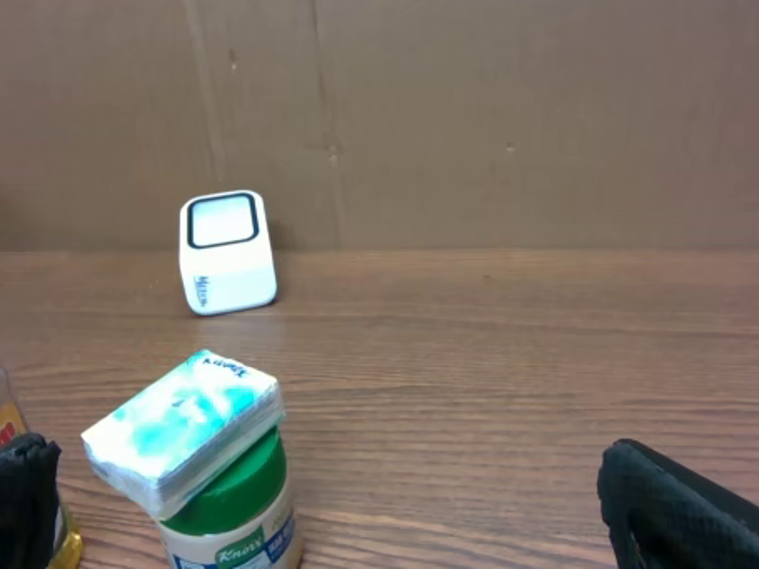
### To get the tool pointing straight at the green-lidded jar, which way do I go and by how much? I need it in centimeters. Count right and up as positive.
-4.9, -13.1

### Along the approach vector, what's the offset from the TCP to the green-lidded jar? I need it in centimeters.
9.2

### What direction, left or right, puts the gripper in line with the teal packet?
left

### How deep is the teal packet relative to the fingertips, in the gripper's pointing direction? I need it in centimeters.
10.3

